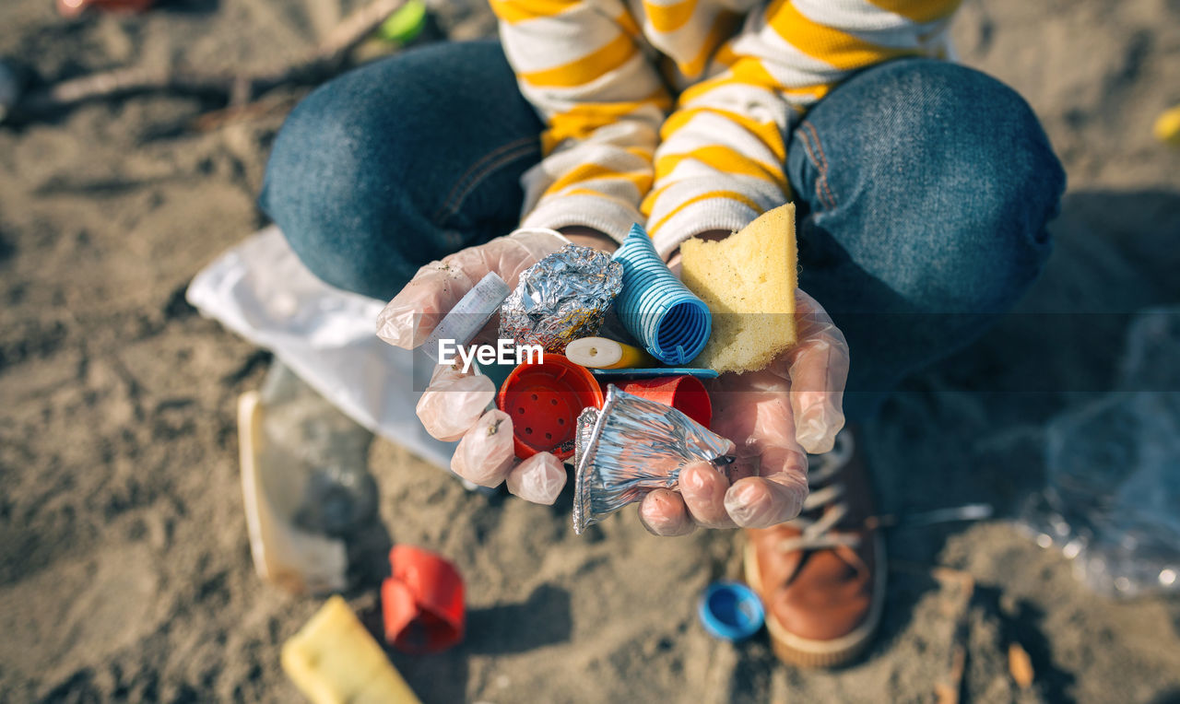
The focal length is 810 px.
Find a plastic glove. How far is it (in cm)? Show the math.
Position in the image: (472, 391)
Edges: (455, 253), (491, 485)
Apparent size = sqrt((491 - 455)^2 + (485 - 253)^2) = 235 px
Physical size: about 7.8 cm
Depth = focal length * physical size / apparent size = 810 * 7.8 / 235 = 26.9 cm
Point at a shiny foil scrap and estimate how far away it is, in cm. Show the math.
Position in the image: (635, 453)
Edges: (575, 480), (702, 426)
Apparent size = sqrt((702 - 575)^2 + (480 - 426)^2) = 138 px
Physical size: about 4.7 cm
Depth = focal length * physical size / apparent size = 810 * 4.7 / 138 = 27.6 cm
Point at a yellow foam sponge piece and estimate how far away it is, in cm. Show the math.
Position in the image: (746, 290)
Edges: (736, 370), (762, 214)
Apparent size = sqrt((762 - 736)^2 + (370 - 214)^2) = 158 px
Physical size: about 5.7 cm
Depth = focal length * physical size / apparent size = 810 * 5.7 / 158 = 29.2 cm
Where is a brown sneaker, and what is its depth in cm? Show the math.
Position in the image: (822, 566)
Edges: (806, 665), (846, 429)
Apparent size = sqrt((846 - 806)^2 + (665 - 429)^2) = 239 px
Physical size: about 13.0 cm
Depth = focal length * physical size / apparent size = 810 * 13.0 / 239 = 44.1 cm
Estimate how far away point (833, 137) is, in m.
0.347
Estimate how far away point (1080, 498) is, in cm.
47.5
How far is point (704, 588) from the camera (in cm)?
44.5
